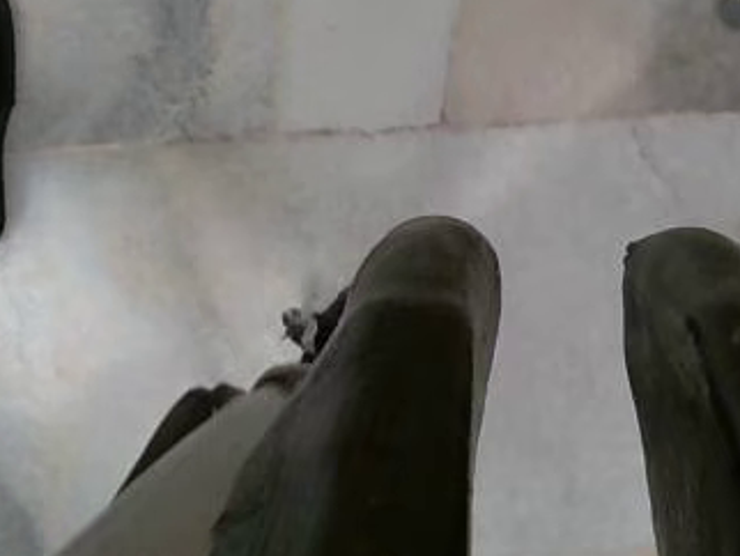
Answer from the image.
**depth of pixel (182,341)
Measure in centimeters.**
67.6 cm

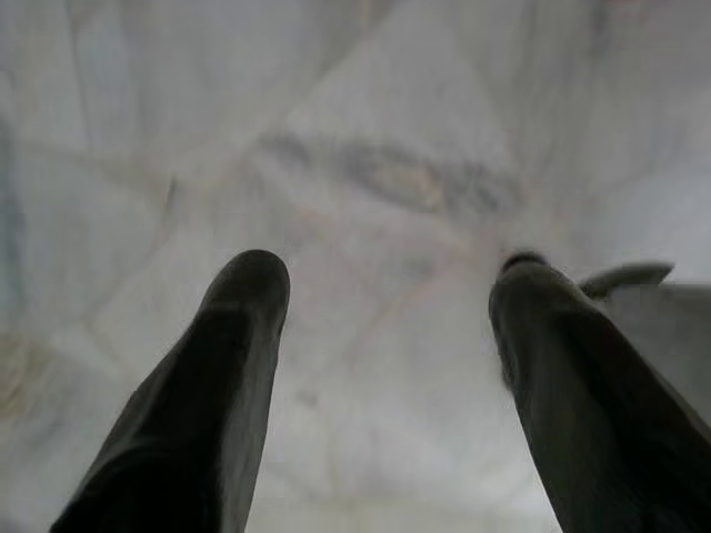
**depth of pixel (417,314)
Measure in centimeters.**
63.4 cm

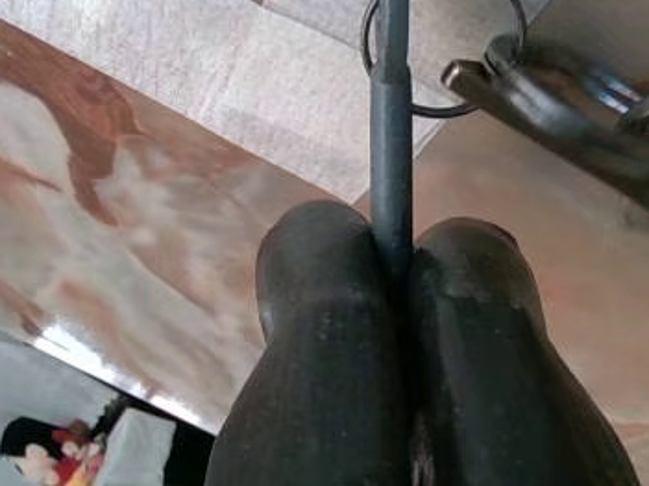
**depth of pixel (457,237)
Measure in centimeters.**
9.3 cm

